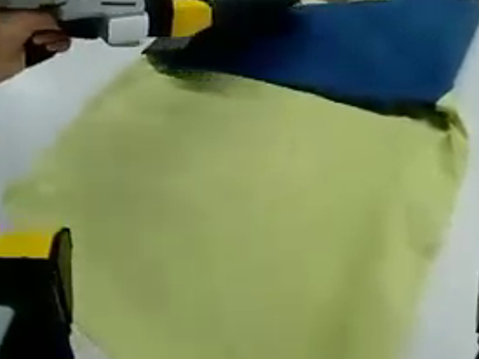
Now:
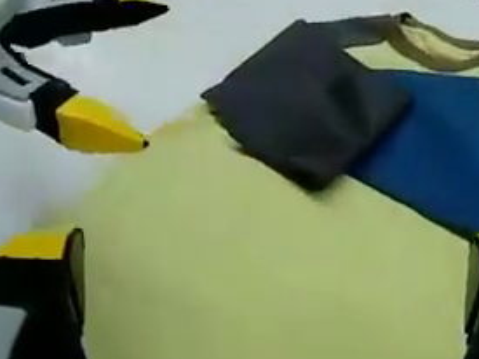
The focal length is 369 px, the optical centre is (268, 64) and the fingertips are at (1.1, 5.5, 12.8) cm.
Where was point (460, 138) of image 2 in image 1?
[353, 41]
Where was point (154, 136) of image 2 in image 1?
[103, 93]
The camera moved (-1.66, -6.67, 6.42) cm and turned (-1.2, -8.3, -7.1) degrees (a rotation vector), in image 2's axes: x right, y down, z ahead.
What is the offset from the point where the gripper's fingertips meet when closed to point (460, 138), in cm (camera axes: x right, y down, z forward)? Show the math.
Match in image 1: (353, 41)
Lens distortion: too large to triangulate
Depth ≈ 23.4 cm
Right of the camera ≈ 13.7 cm
Down from the camera ≈ 5.2 cm
From the fingertips = (right, down, depth) - fingertips = (13.7, 5.2, 23.4) - (1.1, 5.5, 12.8) = (12.6, -0.3, 10.6) cm
Would closing now pinch that exact spot? no
